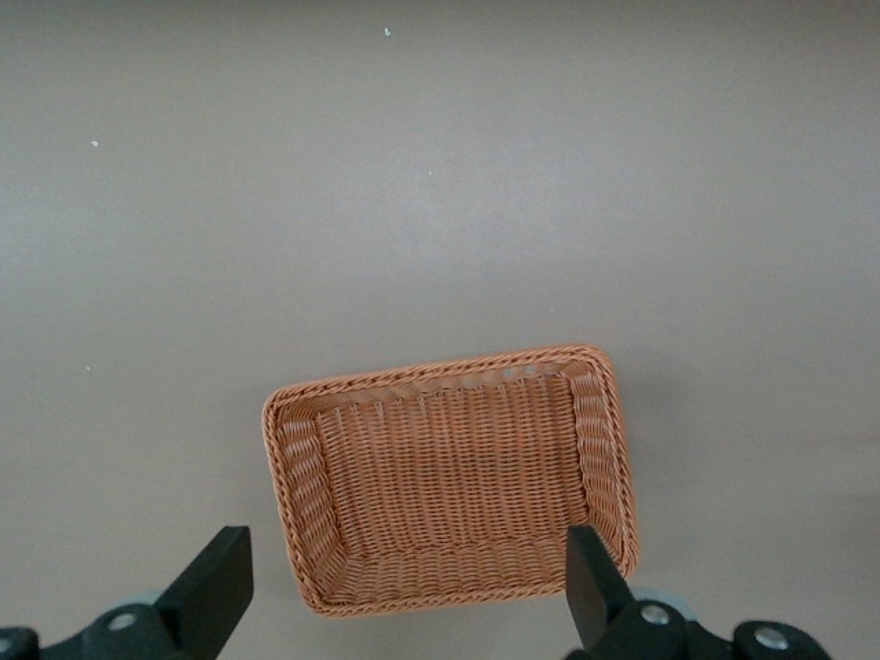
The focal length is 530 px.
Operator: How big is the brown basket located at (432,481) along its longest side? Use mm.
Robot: 342 mm
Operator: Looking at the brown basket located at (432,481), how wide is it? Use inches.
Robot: 9.3 in
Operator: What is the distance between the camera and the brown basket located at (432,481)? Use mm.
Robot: 571 mm
